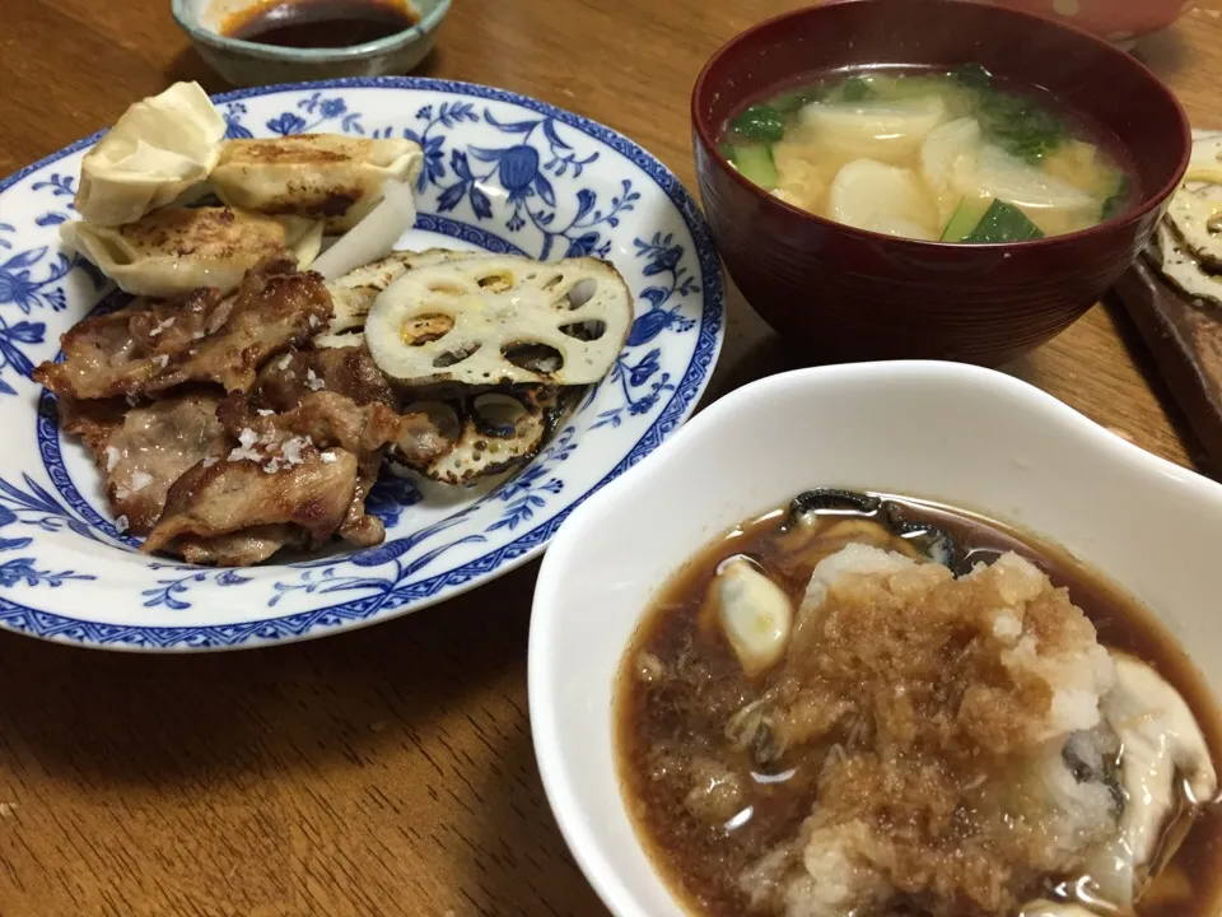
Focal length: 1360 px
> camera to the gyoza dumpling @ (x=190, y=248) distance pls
around 37.0 cm
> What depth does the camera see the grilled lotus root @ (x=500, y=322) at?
around 35.1 cm
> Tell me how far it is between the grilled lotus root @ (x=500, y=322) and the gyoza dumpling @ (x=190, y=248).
around 9.1 cm
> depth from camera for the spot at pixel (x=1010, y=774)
around 23.9 cm
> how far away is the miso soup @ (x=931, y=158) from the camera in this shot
around 36.4 cm
